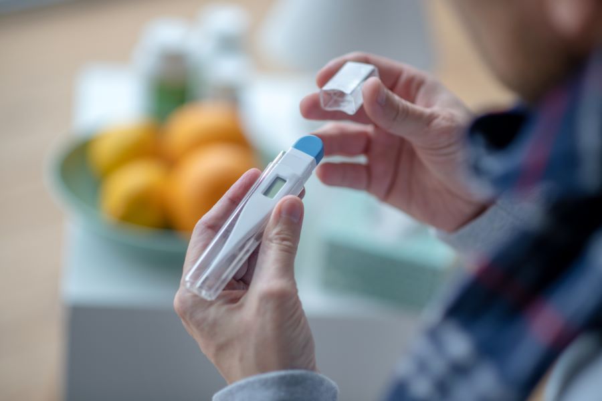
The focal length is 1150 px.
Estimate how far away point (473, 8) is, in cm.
82.8
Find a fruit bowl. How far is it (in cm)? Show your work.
Position in the image: (86, 202)
Edge pixels: (50, 162), (182, 254)
Size in pixels = √((182 - 50)² + (254 - 162)²) = 161 px
Physical size ≈ 15.9 cm
Distance = focal length × physical size / size in pixels = 1150 × 15.9 / 161 = 113.6 cm
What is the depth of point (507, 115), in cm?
86.3
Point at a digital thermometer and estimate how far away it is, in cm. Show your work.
Position in the image: (253, 218)
Edge pixels: (195, 293), (316, 136)
Size in pixels = √((316 - 195)² + (293 - 136)²) = 198 px
Physical size ≈ 12.2 cm
Distance = focal length × physical size / size in pixels = 1150 × 12.2 / 198 = 70.9 cm
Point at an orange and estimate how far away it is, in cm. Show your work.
Position in the image: (204, 181)
Edge pixels: (170, 216), (240, 145)
Size in pixels = √((240 - 170)² + (216 - 145)²) = 100 px
Physical size ≈ 8.9 cm
Distance = focal length × physical size / size in pixels = 1150 × 8.9 / 100 = 102.3 cm
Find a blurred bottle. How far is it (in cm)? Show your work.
Position in the image: (164, 66)
Edge pixels: (162, 119), (165, 18)
Size in pixels = √((165 - 162)² + (119 - 18)²) = 101 px
Physical size ≈ 11.4 cm
Distance = focal length × physical size / size in pixels = 1150 × 11.4 / 101 = 129.8 cm
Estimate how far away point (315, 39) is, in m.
1.256
